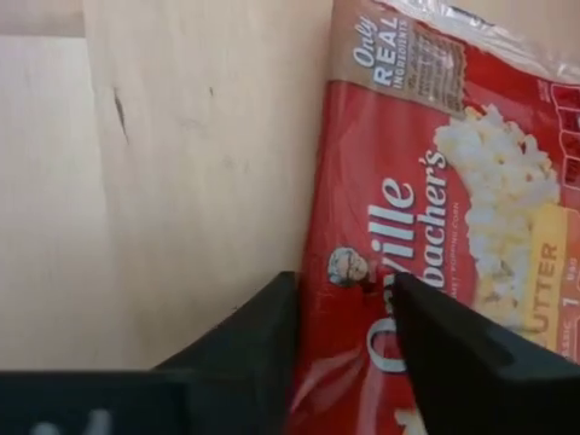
| true distance pixel (110,51) to pixel (235,347) | 7.9 centimeters |
| pixel (235,347) depth value | 6.5 centimeters |
| camera range to pixel (110,51) | 9.8 centimeters |
| pixel (422,28) camera depth | 10.8 centimeters |
| pixel (51,312) distance from viewpoint | 8.8 centimeters |
| pixel (430,29) camera depth | 10.9 centimeters |
| viewer distance to pixel (364,138) | 9.9 centimeters |
| distance from pixel (51,312) to pixel (469,139) | 11.3 centimeters |
